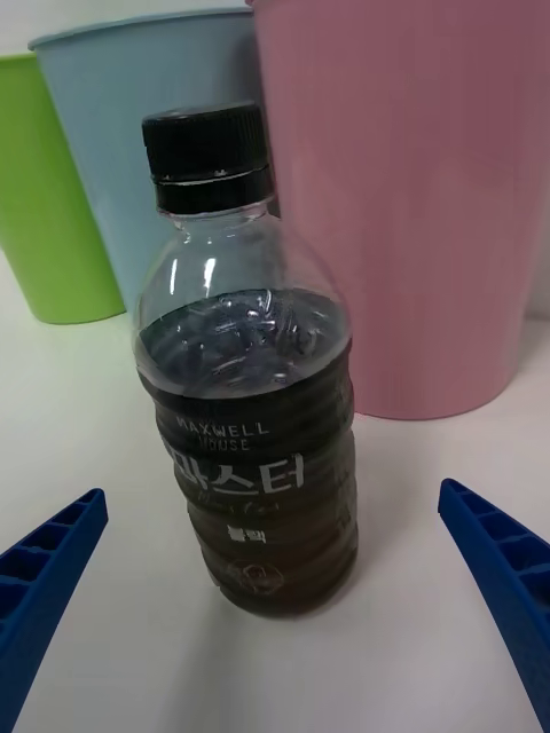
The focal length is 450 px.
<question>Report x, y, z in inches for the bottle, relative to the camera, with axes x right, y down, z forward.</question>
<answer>(-0.3, -0.1, 4.6)</answer>
